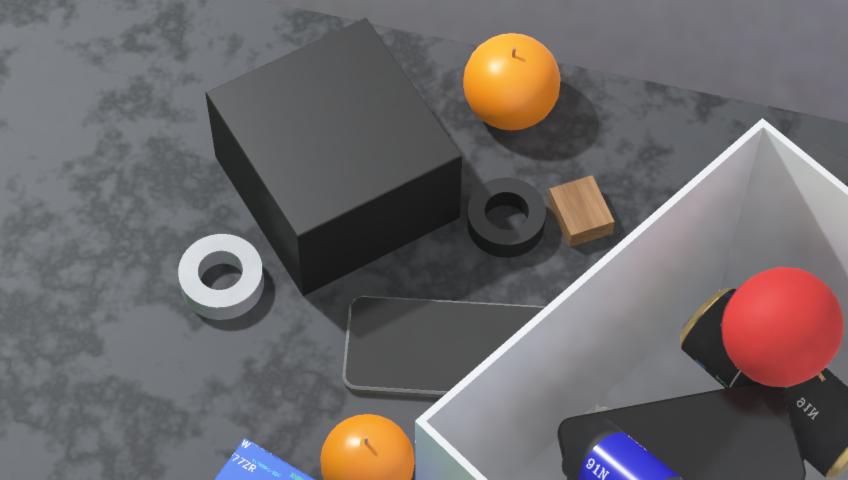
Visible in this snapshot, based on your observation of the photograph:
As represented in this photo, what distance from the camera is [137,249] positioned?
4.925 ft

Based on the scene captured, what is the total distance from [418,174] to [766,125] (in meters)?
0.259

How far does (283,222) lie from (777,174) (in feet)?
1.116

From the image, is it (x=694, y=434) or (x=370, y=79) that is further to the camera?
(x=370, y=79)

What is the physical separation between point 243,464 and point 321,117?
32.3cm

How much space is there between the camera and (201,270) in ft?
4.869

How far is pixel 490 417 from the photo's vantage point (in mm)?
1279

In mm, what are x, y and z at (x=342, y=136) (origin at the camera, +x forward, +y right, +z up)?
(1447, -57, 72)

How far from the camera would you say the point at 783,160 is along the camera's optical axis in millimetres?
1300

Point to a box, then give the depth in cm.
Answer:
(335, 155), 143.9 cm

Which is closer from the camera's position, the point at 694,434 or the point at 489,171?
the point at 694,434

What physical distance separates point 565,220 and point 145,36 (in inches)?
14.20

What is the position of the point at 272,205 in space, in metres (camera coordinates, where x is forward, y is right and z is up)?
(1.433, -0.105, 0.024)

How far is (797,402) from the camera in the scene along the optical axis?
1.309 meters

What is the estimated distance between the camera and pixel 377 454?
136.0 cm

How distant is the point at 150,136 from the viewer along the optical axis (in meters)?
1.549

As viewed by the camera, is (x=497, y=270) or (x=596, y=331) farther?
(x=497, y=270)

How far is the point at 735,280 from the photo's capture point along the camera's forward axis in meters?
1.451
